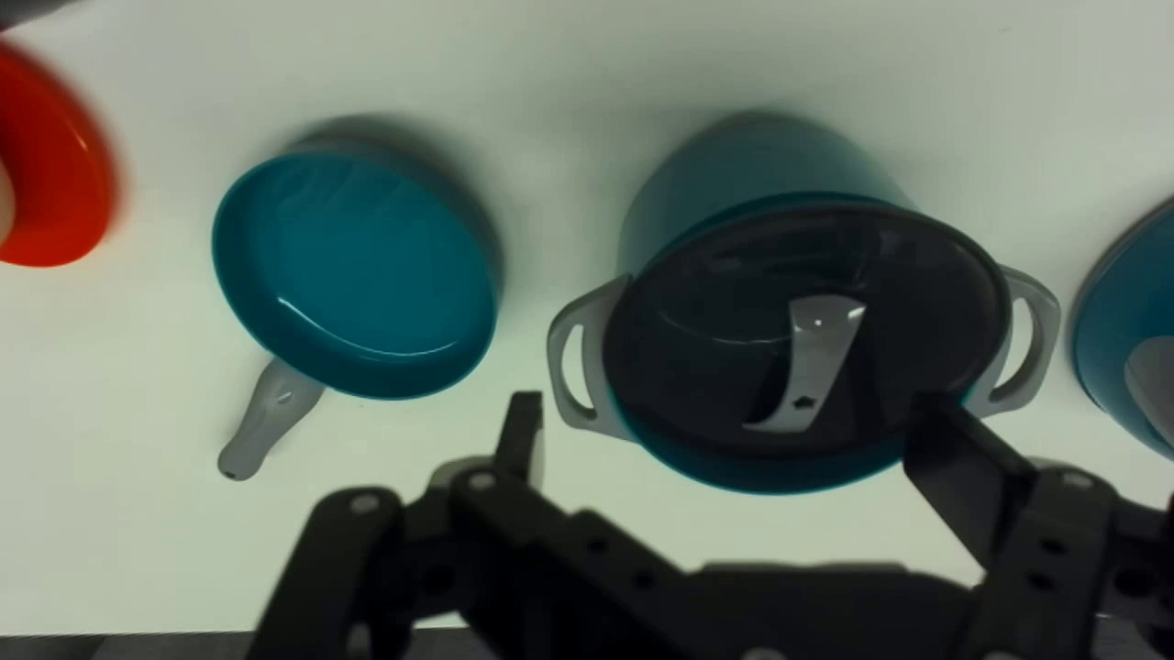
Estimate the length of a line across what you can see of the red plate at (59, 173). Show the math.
Actual size ≈ 8.0 cm
Opposite edges: (60, 79), (60, 265)
Apparent size = 265 - 79 = 186 px
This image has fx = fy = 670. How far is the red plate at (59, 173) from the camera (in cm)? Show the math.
Depth = focal length × actual size / apparent size = 670 × 8.0 / 186 = 28.8 cm
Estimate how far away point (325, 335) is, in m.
0.310
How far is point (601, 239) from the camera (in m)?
0.278
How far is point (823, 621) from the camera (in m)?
0.086
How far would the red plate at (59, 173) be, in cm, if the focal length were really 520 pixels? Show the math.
Depth = focal length × actual size / apparent size = 520 × 8.0 / 186 = 22.4 cm
